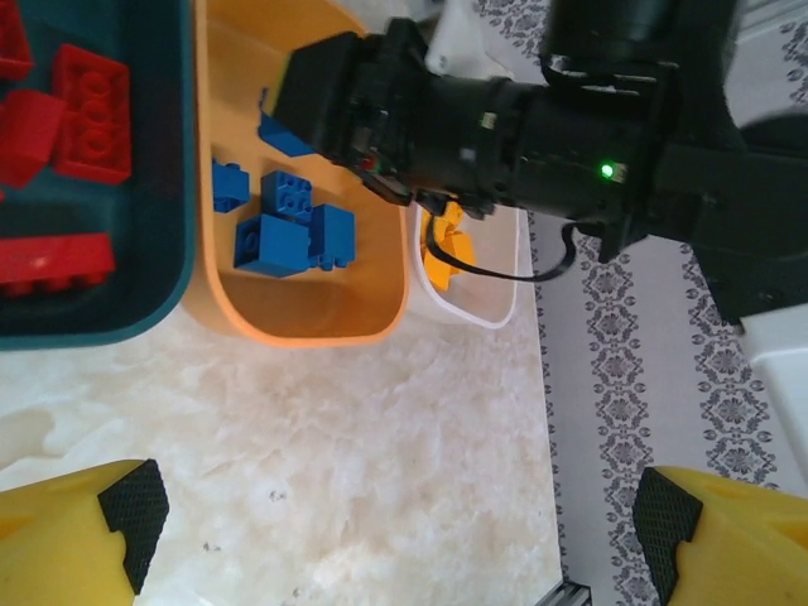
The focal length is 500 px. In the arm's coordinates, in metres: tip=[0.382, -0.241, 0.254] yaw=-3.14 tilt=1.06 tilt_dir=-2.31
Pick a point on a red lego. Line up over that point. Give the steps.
Red lego: at (94, 148)
Where the gripper would land: (24, 448)
Offset right in the picture ≈ 0.000 m
Offset up in the picture ≈ 0.155 m
Picture right, in the arm's axes = (cos(yaw), sin(yaw)) = (cos(-3.14), sin(-3.14)) = (-1.000, -0.002)
Picture up, in the arm's axes = (-sin(yaw), cos(yaw)) = (0.002, -1.000)
Move = offset right × picture right + offset up × picture up = 0.000 × (-1.000, -0.002) + 0.155 × (0.002, -1.000) = (0.000, -0.155) m
New position = tip + move = (0.382, -0.241) + (0.000, -0.155) = (0.382, -0.396) m
Distance to move = √(0.000² + (-0.155)²) = 0.155 m
Already lined up (within 0.02 m)? 0.155 ≥ 0.02, so no
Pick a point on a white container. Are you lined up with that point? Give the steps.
White container: at (475, 299)
Where the gripper would land: (24, 448)
Offset right in the picture ≈ 0.364 m
Offset up in the picture ≈ 0.145 m
Picture right, in the arm's axes = (cos(yaw), sin(yaw)) = (cos(-3.14), sin(-3.14)) = (-1.000, -0.002)
Picture up, in the arm's axes = (-sin(yaw), cos(yaw)) = (0.002, -1.000)
Move = offset right × picture right + offset up × picture up = 0.364 × (-1.000, -0.002) + 0.145 × (0.002, -1.000) = (-0.364, -0.146) m
New position = tip + move = (0.382, -0.241) + (-0.364, -0.146) = (0.018, -0.387) m
Distance to move = √((-0.364)² + (-0.146)²) = 0.392 m
Lined up (within 0.02 m)? 0.392 ≥ 0.02, so no
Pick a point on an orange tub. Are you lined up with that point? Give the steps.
Orange tub: at (351, 306)
Where the gripper would land: (24, 448)
Offset right in the picture ≈ 0.192 m
Offset up in the picture ≈ 0.106 m
Picture right, in the arm's axes = (cos(yaw), sin(yaw)) = (cos(-3.14), sin(-3.14)) = (-1.000, -0.002)
Picture up, in the arm's axes = (-sin(yaw), cos(yaw)) = (0.002, -1.000)
Move = offset right × picture right + offset up × picture up = 0.192 × (-1.000, -0.002) + 0.106 × (0.002, -1.000) = (-0.192, -0.106) m
New position = tip + move = (0.382, -0.241) + (-0.192, -0.106) = (0.190, -0.347) m
Distance to move = √((-0.192)² + (-0.106)²) = 0.219 m
Lined up (within 0.02 m)? 0.219 ≥ 0.02, so no
